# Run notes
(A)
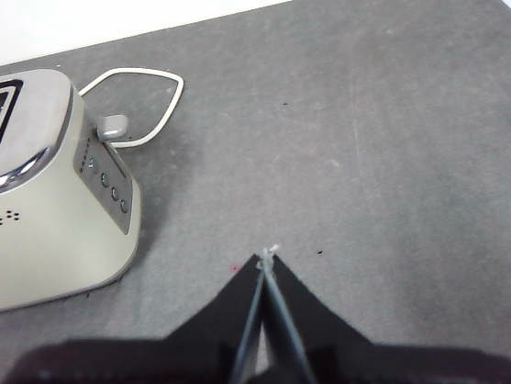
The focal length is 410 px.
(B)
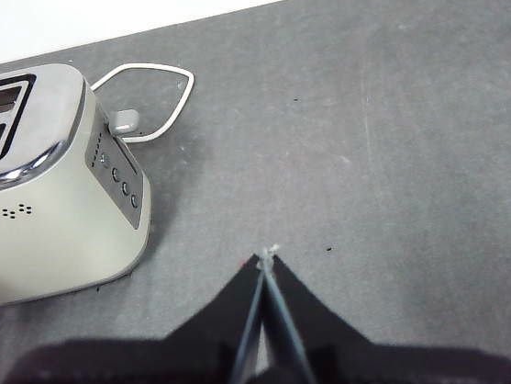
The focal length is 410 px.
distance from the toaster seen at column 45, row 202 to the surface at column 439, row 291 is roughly 0.345 m
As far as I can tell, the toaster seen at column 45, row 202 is 0.334 m from the camera.
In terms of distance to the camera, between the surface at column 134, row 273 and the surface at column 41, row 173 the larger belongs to the surface at column 134, row 273.
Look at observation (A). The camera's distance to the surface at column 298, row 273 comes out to 0.414 m.
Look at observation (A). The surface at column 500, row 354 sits 0.336 m from the camera.
